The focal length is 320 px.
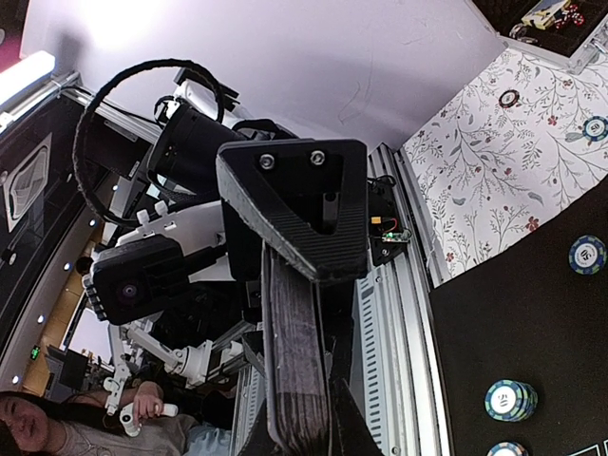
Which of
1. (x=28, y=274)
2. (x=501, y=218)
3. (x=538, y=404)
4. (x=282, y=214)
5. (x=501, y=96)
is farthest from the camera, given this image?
(x=28, y=274)

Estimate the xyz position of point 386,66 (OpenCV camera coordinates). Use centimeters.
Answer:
(16.6, -33.0, 59.8)

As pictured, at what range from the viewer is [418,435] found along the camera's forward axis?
0.320m

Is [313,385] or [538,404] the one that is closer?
[313,385]

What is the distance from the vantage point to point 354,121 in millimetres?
695

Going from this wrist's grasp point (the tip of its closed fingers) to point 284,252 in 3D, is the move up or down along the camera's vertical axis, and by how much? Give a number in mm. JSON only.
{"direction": "up", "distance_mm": 45}

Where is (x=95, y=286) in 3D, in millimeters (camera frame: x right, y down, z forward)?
(-100, 28, 130)

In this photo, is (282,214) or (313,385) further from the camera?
(282,214)

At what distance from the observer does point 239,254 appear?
157mm

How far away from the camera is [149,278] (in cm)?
14.6

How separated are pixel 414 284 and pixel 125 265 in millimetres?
410

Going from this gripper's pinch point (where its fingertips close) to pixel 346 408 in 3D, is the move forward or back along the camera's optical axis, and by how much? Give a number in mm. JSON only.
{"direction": "back", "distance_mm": 25}

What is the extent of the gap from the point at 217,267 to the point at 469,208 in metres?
0.385

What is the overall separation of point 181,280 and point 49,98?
26.64 inches

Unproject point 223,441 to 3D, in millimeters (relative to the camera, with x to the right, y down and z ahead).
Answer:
(-211, 553, 690)

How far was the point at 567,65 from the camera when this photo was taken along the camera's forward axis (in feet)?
1.067

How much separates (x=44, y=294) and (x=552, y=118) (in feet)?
16.263

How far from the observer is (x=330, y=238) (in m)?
0.095

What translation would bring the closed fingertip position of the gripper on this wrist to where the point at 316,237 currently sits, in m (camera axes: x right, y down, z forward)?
(0.002, -0.049, 0.002)

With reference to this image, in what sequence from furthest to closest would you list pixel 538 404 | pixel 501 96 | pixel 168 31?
pixel 168 31
pixel 501 96
pixel 538 404

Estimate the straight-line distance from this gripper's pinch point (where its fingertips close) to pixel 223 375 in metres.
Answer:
0.882

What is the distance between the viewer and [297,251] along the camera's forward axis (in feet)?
0.296

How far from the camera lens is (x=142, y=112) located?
69.0cm

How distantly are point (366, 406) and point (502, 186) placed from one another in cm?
36.5

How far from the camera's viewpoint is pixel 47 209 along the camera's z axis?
3640 millimetres

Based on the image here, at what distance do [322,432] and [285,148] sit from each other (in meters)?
0.106

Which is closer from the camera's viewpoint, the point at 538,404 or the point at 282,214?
the point at 282,214
